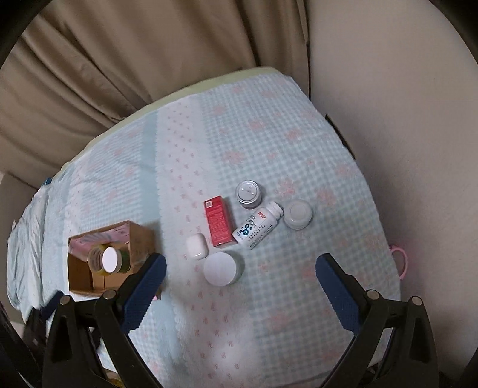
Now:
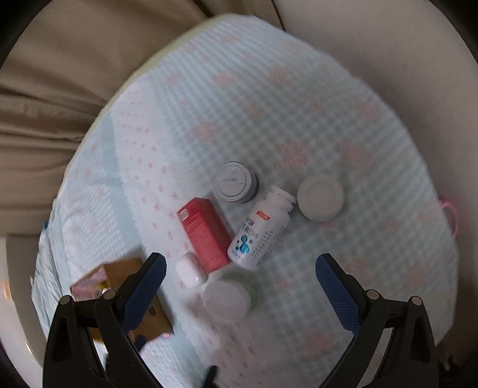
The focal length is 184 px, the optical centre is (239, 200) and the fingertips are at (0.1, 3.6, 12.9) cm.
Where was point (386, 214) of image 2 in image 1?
[339, 235]
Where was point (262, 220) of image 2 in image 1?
[260, 218]
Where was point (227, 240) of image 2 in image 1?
[232, 228]
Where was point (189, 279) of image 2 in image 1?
[193, 252]
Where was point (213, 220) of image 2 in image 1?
[226, 213]
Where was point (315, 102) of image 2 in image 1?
[310, 159]
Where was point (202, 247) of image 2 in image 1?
[215, 227]
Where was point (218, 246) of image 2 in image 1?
[227, 229]
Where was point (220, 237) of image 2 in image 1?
[229, 225]
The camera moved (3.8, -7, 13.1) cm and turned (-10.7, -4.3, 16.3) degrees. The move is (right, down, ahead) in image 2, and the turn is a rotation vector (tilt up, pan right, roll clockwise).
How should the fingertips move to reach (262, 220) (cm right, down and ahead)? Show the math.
Same point in image 1: (260, 218)
Lens distortion: small
Corrected for the turn = (260, 218) rotated by (10.7, 4.3, -16.3) degrees = (273, 175)
Shift in y = 175 - 220 = -45 px
Pixels from centre = 175 - 200 = -25 px
Depth = (focal length * move down - pixels from centre * move ahead) / shift = (184 * (-7) - (-25) * 13.1) / (-45) = (-1288 - (-327.5)) / (-45) = -960.5 / (-45) = 21.3 cm
Right of the camera = (x - centre x) * depth / focal length = (262 - 239) * 21.3 / 184 = 2.7 cm
Down from the camera = (y - centre y) * depth / focal length = (220 - 200) * 21.3 / 184 = 2.3 cm
From the fingertips = (right, down, depth) - fingertips = (2.7, 2.3, 21.3) - (0.1, 3.6, 12.9) = (2.6, -1.3, 8.4) cm
Is that point where the fingertips would close? no
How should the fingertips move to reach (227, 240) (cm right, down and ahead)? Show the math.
Same point in image 1: (232, 228)
Lens distortion: small
Corrected for the turn = (232, 228) rotated by (10.7, 4.3, -16.3) degrees = (249, 193)
Shift in y = 193 - 240 = -47 px
Pixels from centre = 193 - 200 = -7 px
Depth = (focal length * move down - pixels from centre * move ahead) / shift = (184 * (-7) - (-7) * 13.1) / (-47) = (-1288 - (-91.7)) / (-47) = -1196.3 / (-47) = 25.5 cm
Right of the camera = (x - centre x) * depth / focal length = (227 - 239) * 25.5 / 184 = -1.7 cm
Down from the camera = (y - centre y) * depth / focal length = (240 - 200) * 25.5 / 184 = 5.5 cm
From the fingertips = (right, down, depth) - fingertips = (-1.7, 5.5, 25.5) - (0.1, 3.6, 12.9) = (-1.8, 1.9, 12.6) cm
Is that point where the fingertips would close? no
